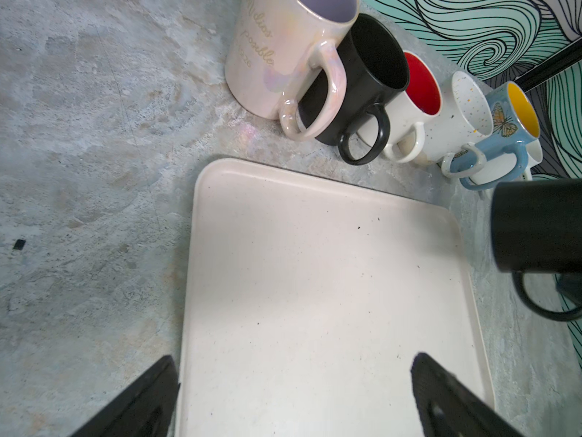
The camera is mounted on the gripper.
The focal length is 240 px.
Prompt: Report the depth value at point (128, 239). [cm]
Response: 18.7 cm

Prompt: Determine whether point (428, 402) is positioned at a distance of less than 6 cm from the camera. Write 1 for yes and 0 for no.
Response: 0

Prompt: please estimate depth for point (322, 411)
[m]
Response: 0.215 m

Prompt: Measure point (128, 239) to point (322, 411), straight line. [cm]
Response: 21.3 cm

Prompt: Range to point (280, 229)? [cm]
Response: 24.5 cm

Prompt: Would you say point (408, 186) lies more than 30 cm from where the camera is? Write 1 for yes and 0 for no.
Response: 1

